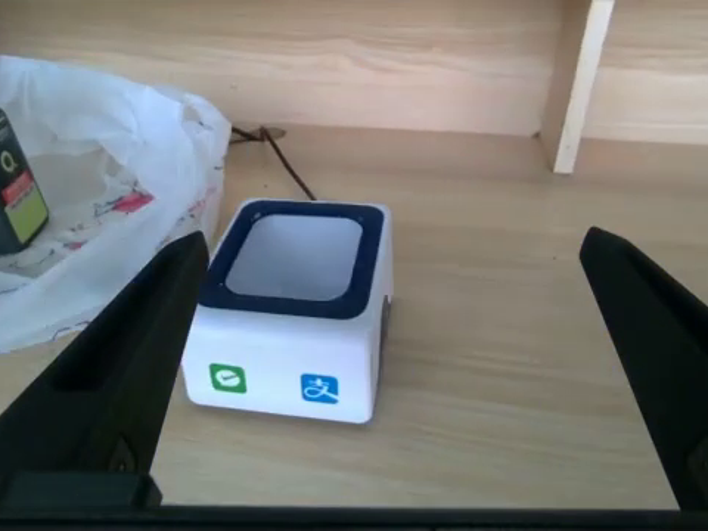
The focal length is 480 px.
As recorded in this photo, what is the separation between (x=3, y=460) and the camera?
64mm

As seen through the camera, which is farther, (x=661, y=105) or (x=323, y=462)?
(x=661, y=105)

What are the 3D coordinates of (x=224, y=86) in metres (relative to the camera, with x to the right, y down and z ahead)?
(-0.167, -0.231, 0.622)

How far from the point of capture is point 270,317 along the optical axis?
0.229m

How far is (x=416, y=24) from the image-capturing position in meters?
0.533

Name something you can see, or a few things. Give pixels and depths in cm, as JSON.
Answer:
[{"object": "white plastic shopping bag", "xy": [180, 133], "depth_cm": 44.8}, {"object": "white barcode scanner", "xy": [291, 319], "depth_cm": 22.7}]

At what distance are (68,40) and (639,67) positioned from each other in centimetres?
69.3

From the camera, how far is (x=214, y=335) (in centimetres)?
22.7

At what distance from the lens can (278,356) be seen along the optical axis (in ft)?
0.733

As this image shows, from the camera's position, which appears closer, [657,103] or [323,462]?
[323,462]

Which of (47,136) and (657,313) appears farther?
(47,136)

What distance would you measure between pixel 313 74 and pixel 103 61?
28.7cm

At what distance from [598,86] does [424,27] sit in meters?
0.202

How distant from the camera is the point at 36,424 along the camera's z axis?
6.9 centimetres

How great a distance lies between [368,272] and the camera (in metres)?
0.249

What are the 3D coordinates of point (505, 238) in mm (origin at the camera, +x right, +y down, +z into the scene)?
(123, -22, 392)

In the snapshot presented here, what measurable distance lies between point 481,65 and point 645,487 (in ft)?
1.512

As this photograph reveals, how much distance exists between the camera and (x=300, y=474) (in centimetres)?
23.2
